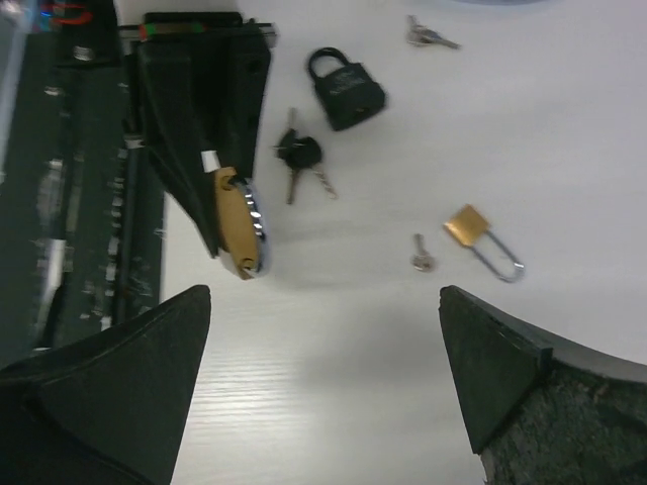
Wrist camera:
Input: Estimate depth: the black padlock near 351,98. In millimetres, please. Number only.
Output: 346
Input: What gripper opening do I need for the black padlock near 351,98? In millimetres, please. Number only.
Output: 49
Input: distance camera the small silver key near 423,262
In millimetres, please. Number only.
Output: 330
